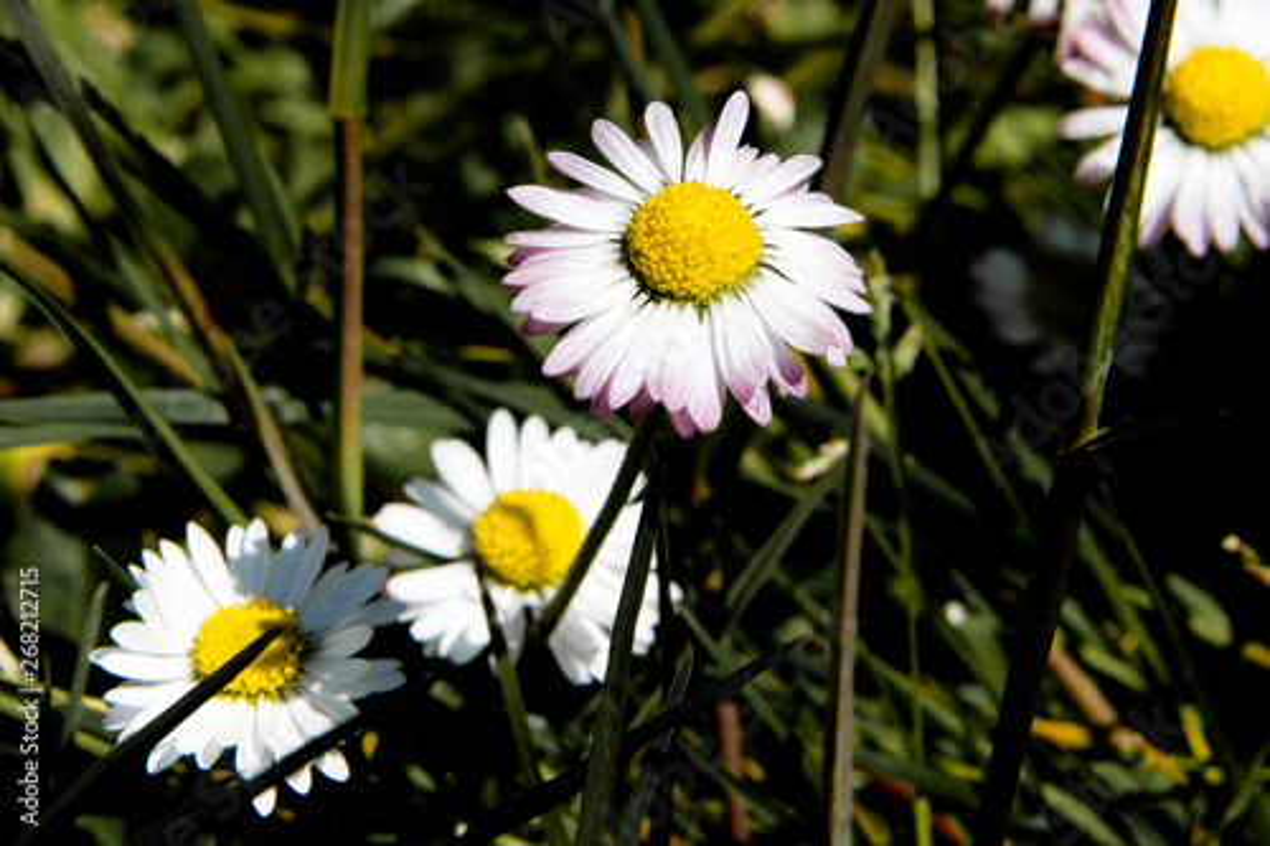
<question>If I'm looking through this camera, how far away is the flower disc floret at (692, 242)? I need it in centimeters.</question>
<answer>The camera is 10.7 centimeters from the flower disc floret at (692, 242).</answer>
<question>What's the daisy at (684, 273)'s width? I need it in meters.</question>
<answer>Around 0.022 meters, I'd say.</answer>
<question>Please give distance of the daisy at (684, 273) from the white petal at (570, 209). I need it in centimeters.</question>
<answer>roughly 0.9 centimeters</answer>
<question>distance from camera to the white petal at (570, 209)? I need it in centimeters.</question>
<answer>Roughly 10.9 centimeters.</answer>
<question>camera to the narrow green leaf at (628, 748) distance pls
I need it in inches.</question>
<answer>4.2 inches.</answer>
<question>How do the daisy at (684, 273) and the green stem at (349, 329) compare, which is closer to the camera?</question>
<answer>Closer: the daisy</answer>
